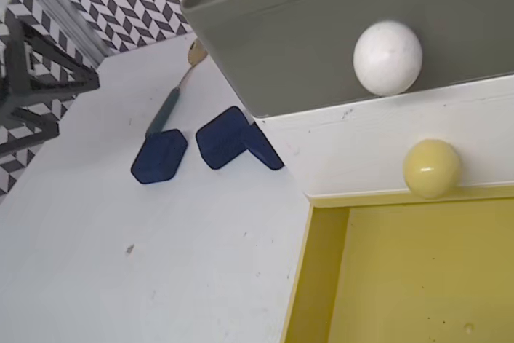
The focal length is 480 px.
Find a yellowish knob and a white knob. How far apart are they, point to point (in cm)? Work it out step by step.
Yellowish knob: pixel (430, 161), depth ~ 24.0 cm
White knob: pixel (387, 46), depth ~ 19.5 cm
Offset across the image ~ 5.4 cm
Depth offset = 24.0 - 19.5 = 4.5 cm
Straight-line distance = sqrt(offset across the image**2 + depth offset**2) = sqrt(5.4**2 + 4.5**2) = 7.0 cm
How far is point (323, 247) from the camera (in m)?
0.34
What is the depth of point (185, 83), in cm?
65.0
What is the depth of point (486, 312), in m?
0.29
